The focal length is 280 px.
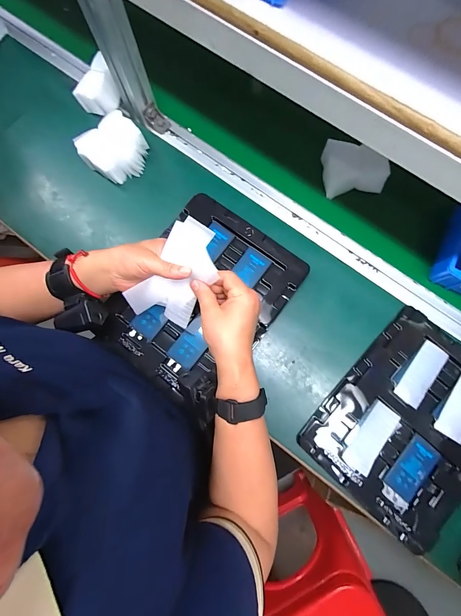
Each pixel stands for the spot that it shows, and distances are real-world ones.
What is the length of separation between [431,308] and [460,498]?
0.27 meters

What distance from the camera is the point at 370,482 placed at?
0.40 metres

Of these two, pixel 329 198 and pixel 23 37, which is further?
pixel 23 37

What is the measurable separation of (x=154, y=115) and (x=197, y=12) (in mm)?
230

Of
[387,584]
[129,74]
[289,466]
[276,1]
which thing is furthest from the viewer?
[387,584]

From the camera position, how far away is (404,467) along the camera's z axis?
1.310ft

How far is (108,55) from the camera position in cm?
42.5

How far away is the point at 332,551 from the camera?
0.70 meters

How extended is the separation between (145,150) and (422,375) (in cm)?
58.8

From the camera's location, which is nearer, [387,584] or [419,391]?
[419,391]

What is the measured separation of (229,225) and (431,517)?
50.7 centimetres

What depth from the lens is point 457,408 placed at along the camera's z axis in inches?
16.20

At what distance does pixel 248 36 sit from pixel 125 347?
0.40m

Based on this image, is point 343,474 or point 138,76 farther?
point 138,76

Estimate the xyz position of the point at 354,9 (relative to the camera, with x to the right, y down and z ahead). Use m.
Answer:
(0.162, -0.386, 0.356)

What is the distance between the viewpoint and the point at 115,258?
34.6 centimetres

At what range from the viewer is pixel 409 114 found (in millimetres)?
260

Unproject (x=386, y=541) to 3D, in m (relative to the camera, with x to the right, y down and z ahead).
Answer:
(0.749, 1.116, 1.340)

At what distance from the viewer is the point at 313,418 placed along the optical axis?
0.42 m

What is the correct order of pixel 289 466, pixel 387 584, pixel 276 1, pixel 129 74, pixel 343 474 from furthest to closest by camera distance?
pixel 387 584 > pixel 289 466 > pixel 129 74 > pixel 343 474 > pixel 276 1

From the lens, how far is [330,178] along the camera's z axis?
48.2cm

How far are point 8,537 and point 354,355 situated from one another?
0.44 meters

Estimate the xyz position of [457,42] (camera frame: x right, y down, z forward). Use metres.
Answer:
(0.223, -0.261, 0.268)
